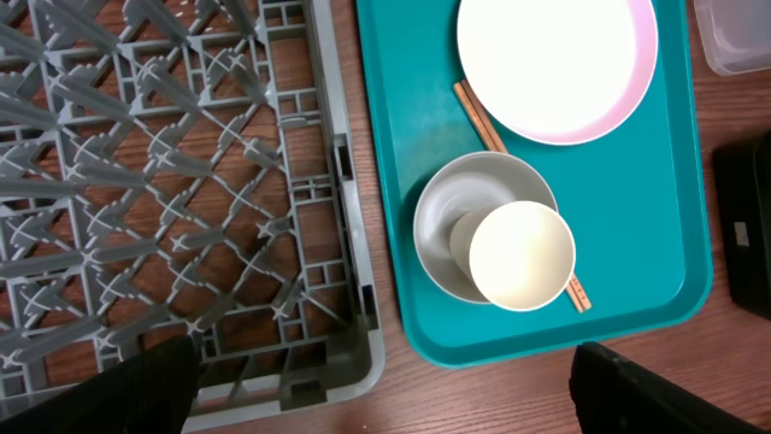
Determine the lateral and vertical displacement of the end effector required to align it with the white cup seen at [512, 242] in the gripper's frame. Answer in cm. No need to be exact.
To center the white cup seen at [512, 242] on the tool axis, the gripper moves 9 centimeters to the right and 6 centimeters down.
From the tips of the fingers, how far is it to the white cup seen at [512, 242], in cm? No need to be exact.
Around 19 centimeters to the white cup seen at [512, 242].
